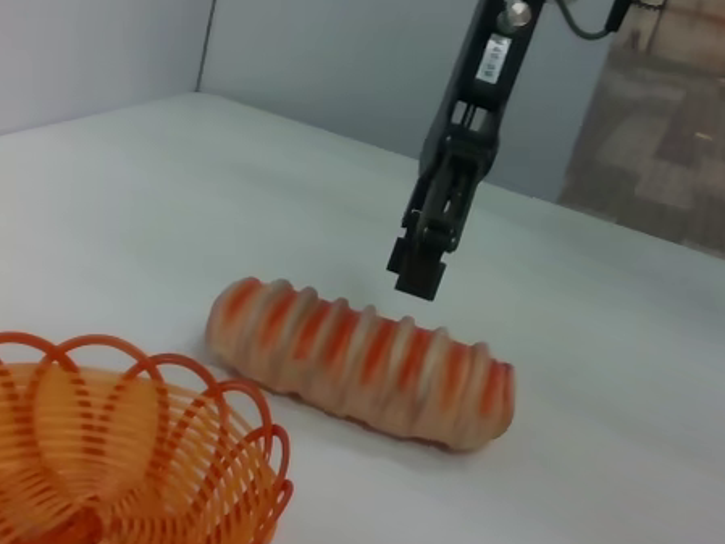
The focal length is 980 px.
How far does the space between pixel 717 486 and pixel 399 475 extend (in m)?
0.15

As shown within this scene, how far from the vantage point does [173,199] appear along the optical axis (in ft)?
2.07

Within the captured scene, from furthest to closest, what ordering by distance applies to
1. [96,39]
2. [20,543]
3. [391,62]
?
[391,62], [96,39], [20,543]

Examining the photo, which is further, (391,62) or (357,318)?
(391,62)

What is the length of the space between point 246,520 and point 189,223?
1.039ft

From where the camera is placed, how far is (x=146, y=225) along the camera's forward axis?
579mm

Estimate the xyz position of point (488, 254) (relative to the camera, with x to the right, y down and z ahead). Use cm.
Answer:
(8.5, -1.2, 67.2)

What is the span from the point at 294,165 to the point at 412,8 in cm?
19.5

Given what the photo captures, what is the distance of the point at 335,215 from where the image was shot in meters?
0.67

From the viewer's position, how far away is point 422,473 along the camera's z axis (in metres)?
0.41

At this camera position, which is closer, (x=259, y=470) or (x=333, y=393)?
(x=259, y=470)

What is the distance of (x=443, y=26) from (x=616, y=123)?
9.281 ft

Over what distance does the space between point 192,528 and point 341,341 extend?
12.2 cm

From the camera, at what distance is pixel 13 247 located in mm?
510

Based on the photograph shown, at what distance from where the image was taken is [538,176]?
34.31 inches

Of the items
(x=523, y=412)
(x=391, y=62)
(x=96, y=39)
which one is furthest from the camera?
(x=391, y=62)

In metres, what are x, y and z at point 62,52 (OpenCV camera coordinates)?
(-0.215, -0.158, 0.693)

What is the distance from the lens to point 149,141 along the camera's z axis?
732 millimetres

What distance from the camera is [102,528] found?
31.4 centimetres

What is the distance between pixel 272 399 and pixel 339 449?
43 mm

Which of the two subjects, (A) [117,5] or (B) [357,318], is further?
(A) [117,5]

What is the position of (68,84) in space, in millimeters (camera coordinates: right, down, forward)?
(-216, -138, 712)

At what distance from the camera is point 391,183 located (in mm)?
774
